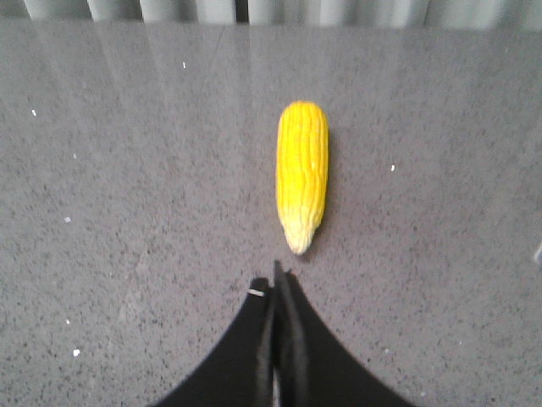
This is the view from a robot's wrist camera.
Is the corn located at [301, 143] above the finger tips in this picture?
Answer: Yes.
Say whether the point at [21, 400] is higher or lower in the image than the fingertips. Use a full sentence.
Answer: In the image, the point at [21, 400] appears lower than the fingertips.
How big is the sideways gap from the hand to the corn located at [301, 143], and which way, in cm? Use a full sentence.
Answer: The side offset from the fingertips to the corn located at [301, 143] works out to 2.6cm to the right.
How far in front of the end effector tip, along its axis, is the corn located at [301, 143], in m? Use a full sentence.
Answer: Only counting the approach direction, the corn located at [301, 143] is forward of the fingertip plane by 0.283m.
